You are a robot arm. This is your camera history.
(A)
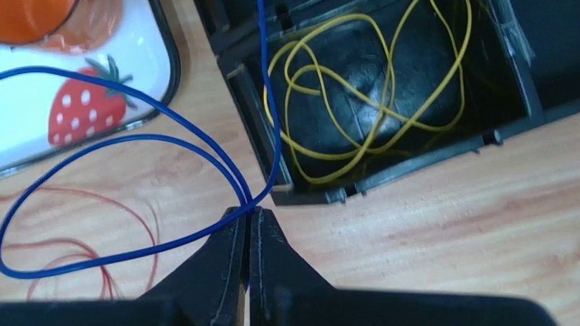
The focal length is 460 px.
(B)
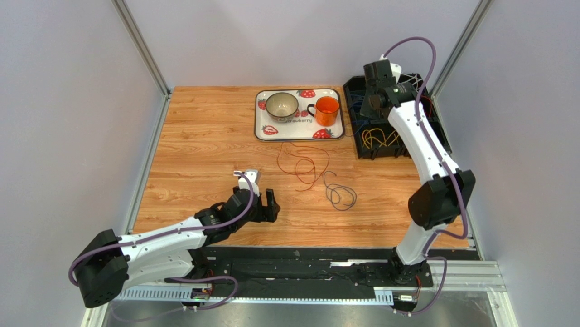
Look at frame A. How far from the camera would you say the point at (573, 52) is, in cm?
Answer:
36.8 centimetres
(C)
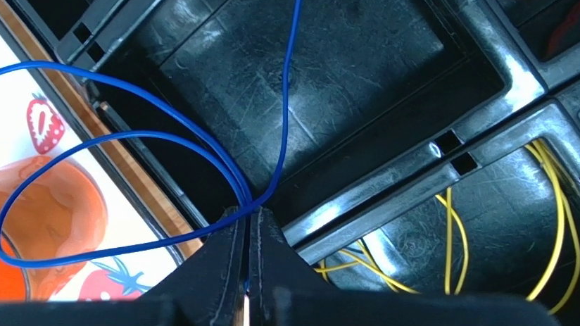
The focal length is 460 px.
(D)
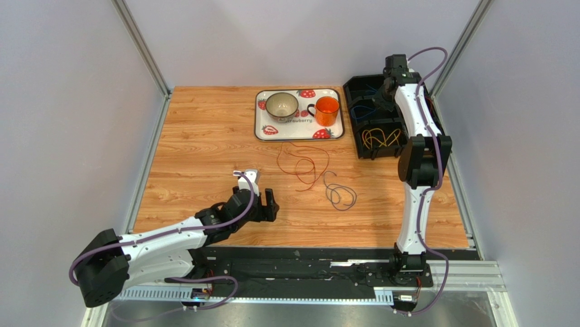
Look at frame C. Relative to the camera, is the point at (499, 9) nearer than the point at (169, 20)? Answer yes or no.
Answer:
yes
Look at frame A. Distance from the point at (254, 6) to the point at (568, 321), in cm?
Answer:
36.4 centimetres
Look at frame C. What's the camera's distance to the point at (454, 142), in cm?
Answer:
16.7 centimetres
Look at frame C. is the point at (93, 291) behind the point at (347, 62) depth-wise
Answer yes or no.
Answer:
yes
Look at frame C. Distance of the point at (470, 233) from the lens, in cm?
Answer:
25.8 centimetres
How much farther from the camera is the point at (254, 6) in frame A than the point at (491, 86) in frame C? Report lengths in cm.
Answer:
18.6 centimetres
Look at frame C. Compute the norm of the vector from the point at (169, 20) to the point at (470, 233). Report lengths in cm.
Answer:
20.3 centimetres
